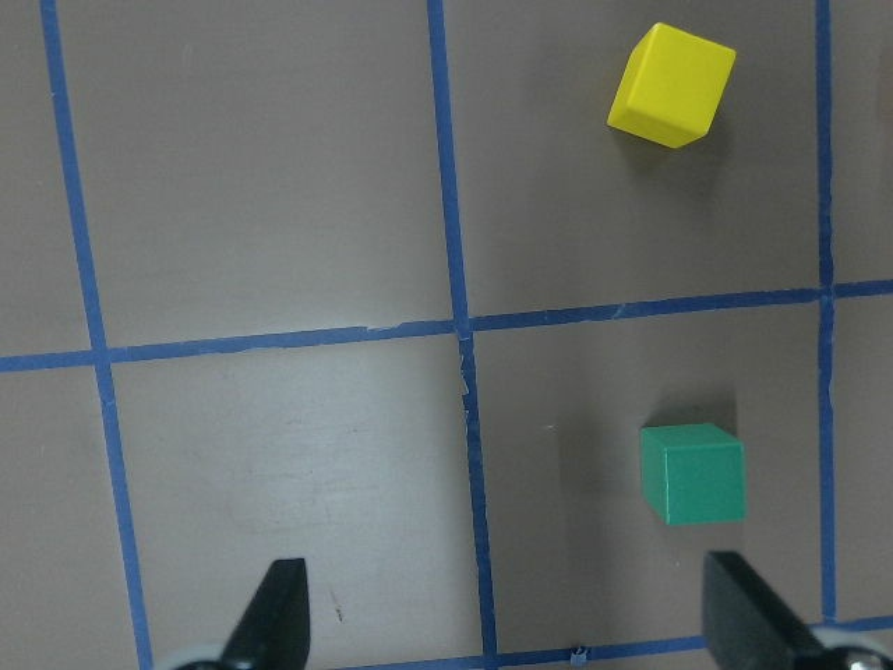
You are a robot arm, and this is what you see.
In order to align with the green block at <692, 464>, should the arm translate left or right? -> right
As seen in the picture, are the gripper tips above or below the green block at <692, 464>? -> below
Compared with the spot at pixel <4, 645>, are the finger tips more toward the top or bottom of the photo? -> top
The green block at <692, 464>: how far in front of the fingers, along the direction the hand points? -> 22.6 cm
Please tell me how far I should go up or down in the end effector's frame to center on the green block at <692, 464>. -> 4.4 cm down
